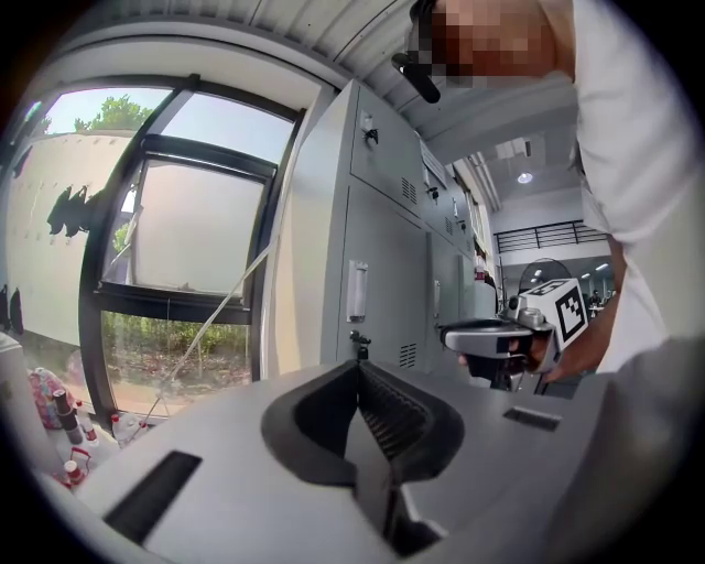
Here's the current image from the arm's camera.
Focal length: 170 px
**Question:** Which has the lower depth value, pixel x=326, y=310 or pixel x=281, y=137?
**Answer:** pixel x=326, y=310

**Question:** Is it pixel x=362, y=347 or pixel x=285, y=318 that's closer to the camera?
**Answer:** pixel x=362, y=347

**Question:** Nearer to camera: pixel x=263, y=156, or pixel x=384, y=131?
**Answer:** pixel x=384, y=131

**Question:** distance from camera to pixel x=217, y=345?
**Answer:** 69.2cm

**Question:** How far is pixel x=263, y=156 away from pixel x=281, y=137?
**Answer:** 22.9cm

